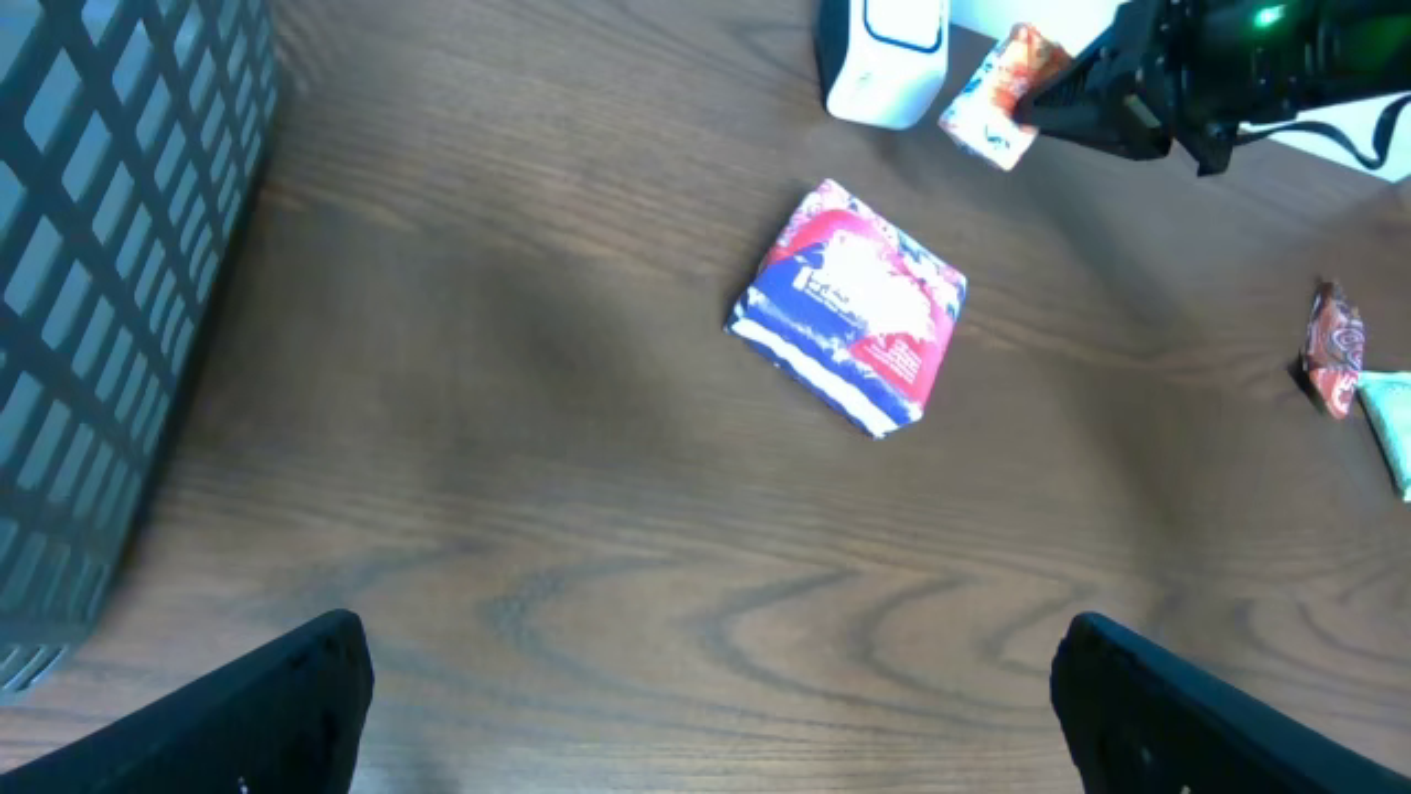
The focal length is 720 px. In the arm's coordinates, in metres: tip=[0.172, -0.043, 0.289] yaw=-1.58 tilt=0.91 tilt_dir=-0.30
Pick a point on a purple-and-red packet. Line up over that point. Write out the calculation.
Purple-and-red packet: at (849, 301)
Spot straight below the gripper: (495, 687)
Gap right in the image: about 0.189 m
Gap up in the image: about 0.235 m
Image right, in the arm's axes = (cos(yaw), sin(yaw)) = (cos(-1.58), sin(-1.58)) = (-0.009, -1.000)
Image up, in the arm's axes = (-sin(yaw), cos(yaw)) = (1.000, -0.009)
Move = gap right * image right + gap up * image up = 0.189 * (-0.009, -1.000) + 0.235 * (1.000, -0.009) = (0.233, -0.191) m
Goal = tip + move = (0.172, -0.043) + (0.233, -0.191) = (0.405, -0.234) m
Distance to move = sqrt(0.233^2 + (-0.191)^2) = 0.301 m
Lined up before the move (within 0.02 m)? 0.301 >= 0.02, so no
